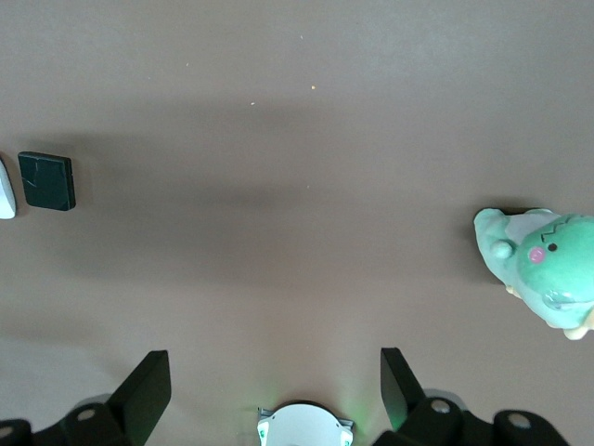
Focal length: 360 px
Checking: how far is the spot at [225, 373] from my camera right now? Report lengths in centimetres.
About 67.9 cm
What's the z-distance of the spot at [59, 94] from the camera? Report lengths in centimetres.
About 50.3 cm
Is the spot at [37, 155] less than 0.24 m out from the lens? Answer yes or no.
No
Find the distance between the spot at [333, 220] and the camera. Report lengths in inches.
About 21.1 in
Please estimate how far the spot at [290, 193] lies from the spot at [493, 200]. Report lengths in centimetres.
About 28.5 cm
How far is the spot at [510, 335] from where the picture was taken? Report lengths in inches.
About 23.0 in
